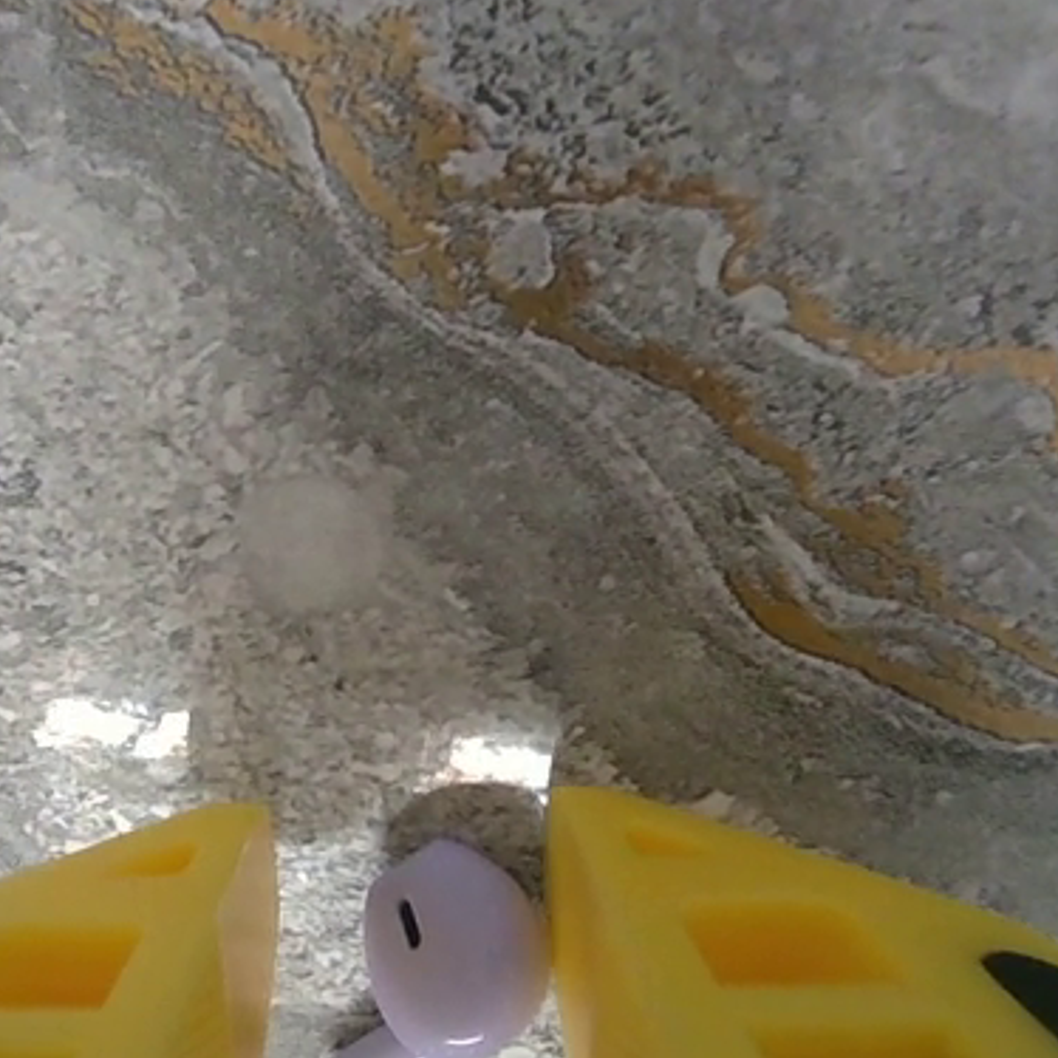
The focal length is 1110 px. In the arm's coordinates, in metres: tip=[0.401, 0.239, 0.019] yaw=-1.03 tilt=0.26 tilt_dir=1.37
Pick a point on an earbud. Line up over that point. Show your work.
Earbud: pixel (459, 954)
Going straight down, the gripper lands at: (409, 843)
Gap right in the image ≈ 0.005 m
Gap up in the image ≈ -0.007 m
Image right, in the arm's axes = (cos(yaw), sin(yaw)) = (cos(-1.03), sin(-1.03)) = (0.515, -0.857)
Image up, in the arm's axes = (-sin(yaw), cos(yaw)) = (0.857, 0.515)
Move = gap right * image right + gap up * image up = 0.005 * (0.515, -0.857) + (-0.007) * (0.857, 0.515) = (-0.003, -0.008) m
Goal = tip + move = (0.401, 0.239) + (-0.003, -0.008) = (0.398, 0.231) m
Distance to move = sqrt((-0.003)^2 + (-0.008)^2) = 0.009 m
Lined up before moving (within 0.02 m)? 0.009 < 0.02, so yes
